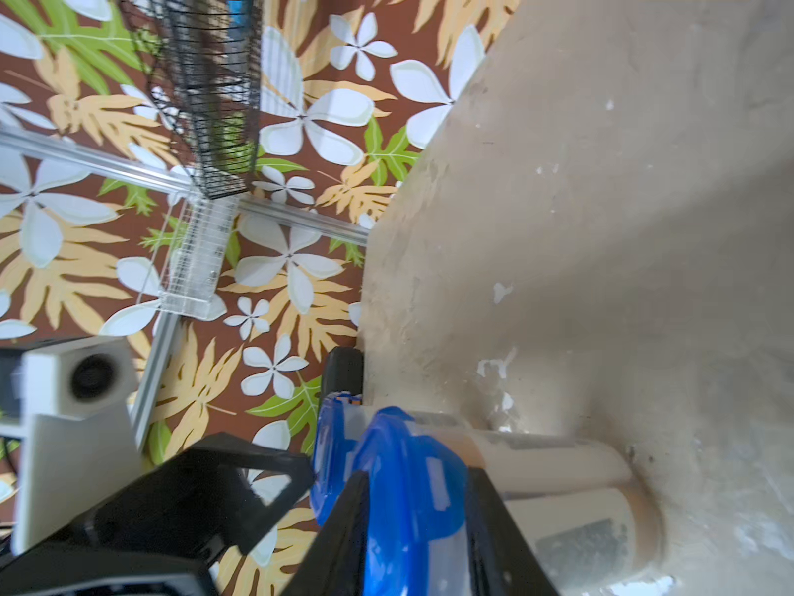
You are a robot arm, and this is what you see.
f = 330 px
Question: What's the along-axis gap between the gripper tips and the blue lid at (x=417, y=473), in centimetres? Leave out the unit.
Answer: 2.2

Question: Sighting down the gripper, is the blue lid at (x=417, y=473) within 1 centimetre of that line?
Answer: Nope.

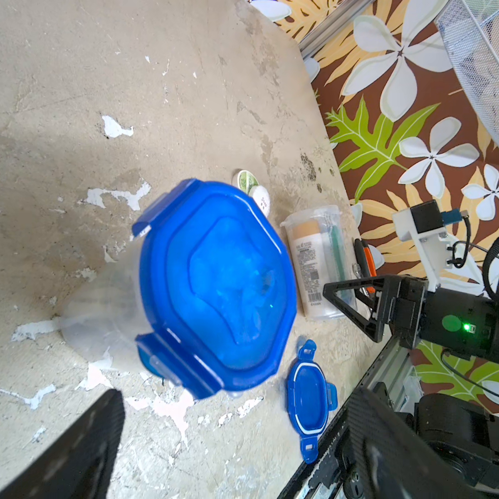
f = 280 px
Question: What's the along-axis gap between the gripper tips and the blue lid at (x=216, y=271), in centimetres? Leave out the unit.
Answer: 3.5

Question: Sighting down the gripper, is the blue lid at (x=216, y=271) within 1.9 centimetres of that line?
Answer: Nope.

